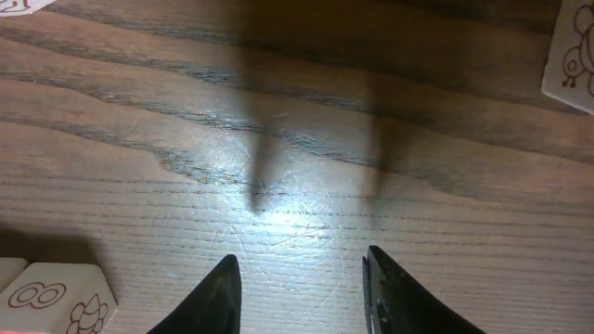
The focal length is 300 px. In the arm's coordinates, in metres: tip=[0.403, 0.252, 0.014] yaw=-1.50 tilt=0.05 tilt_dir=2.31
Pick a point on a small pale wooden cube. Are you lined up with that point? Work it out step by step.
Small pale wooden cube: pixel (57, 301)
Spot straight below the gripper: (296, 232)
Gap right in the picture ~ -0.093 m
Gap up in the picture ~ -0.026 m
Picture right, in the arm's axes = (cos(yaw), sin(yaw)) = (cos(-1.50), sin(-1.50)) = (0.071, -0.997)
Picture up, in the arm's axes = (-sin(yaw), cos(yaw)) = (0.997, 0.071)
Move = gap right * picture right + gap up * picture up = -0.093 * (0.071, -0.997) + (-0.026) * (0.997, 0.071) = (-0.033, 0.091) m
New position = tip + move = (0.403, 0.252) + (-0.033, 0.091) = (0.370, 0.343) m
Length of the move = sqrt((-0.033)**2 + 0.091**2) = 0.097 m
Lined up (within 0.02 m)? 0.097 >= 0.02, so no
